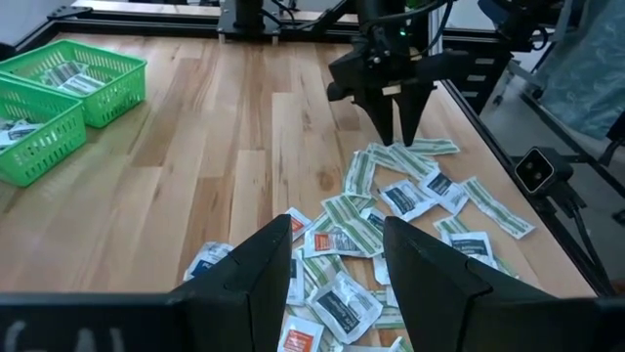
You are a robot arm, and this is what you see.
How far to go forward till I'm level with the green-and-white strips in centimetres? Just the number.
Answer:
33.4
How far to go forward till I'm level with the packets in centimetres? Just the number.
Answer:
13.5
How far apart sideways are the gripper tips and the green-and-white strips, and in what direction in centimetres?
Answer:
right by 12.3
